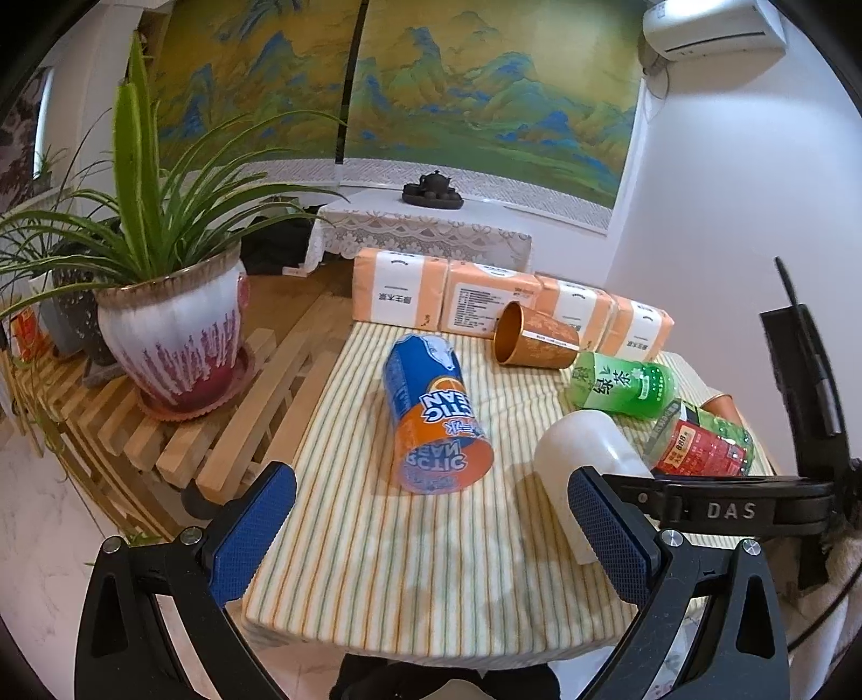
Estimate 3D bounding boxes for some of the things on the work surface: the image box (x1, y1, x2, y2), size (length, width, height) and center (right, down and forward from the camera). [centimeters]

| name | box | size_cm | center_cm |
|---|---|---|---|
| blue orange plastic cup | [384, 334, 493, 494] | [10.9, 6.3, 6.5] | [-0.1, 4.9, 24.9] |

